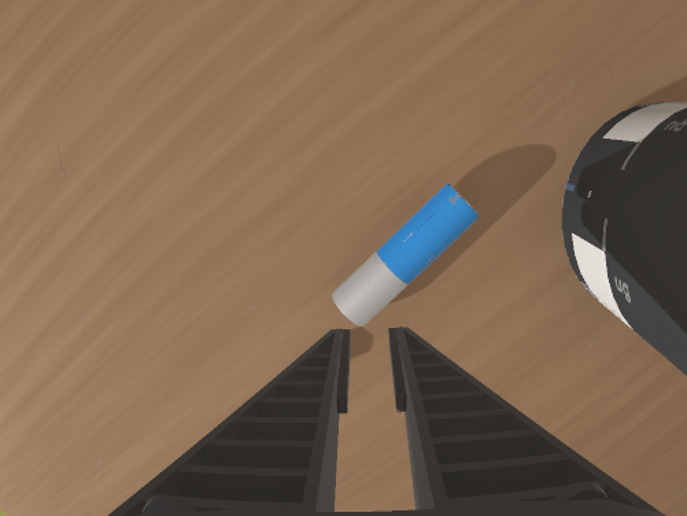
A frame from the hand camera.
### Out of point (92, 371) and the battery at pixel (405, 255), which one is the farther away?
Point (92, 371) is further away.

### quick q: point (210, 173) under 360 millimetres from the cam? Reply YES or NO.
YES.

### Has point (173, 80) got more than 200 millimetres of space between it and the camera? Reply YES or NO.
NO.

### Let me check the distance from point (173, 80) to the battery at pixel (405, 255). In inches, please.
I'd say 3.6 inches.

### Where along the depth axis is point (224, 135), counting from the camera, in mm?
163 millimetres from the camera.

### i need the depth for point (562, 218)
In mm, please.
Depth: 160 millimetres.

